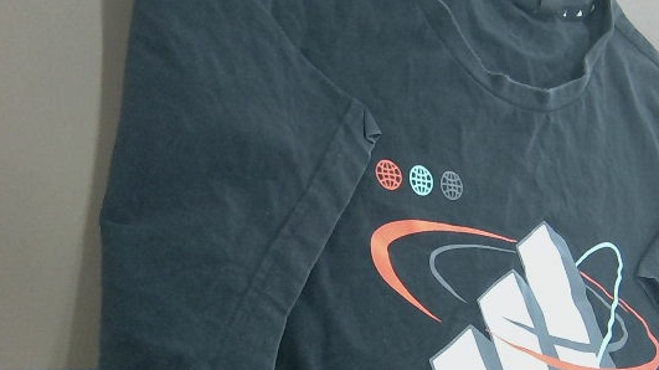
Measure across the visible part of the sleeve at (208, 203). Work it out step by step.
Actual size ≈ 10.8 cm
Edges: (106, 187), (336, 223)
Size in pixels = sqrt((336 - 106)^2 + (223 - 187)^2) = 233 px
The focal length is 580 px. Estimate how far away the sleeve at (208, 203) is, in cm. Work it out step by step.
Depth = focal length * actual size / size in pixels = 580 * 10.8 / 233 = 26.9 cm
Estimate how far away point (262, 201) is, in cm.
26.8
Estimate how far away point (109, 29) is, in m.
0.254
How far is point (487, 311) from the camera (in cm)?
34.5
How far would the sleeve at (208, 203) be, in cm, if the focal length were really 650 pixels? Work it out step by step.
Depth = focal length * actual size / size in pixels = 650 * 10.8 / 233 = 30.1 cm
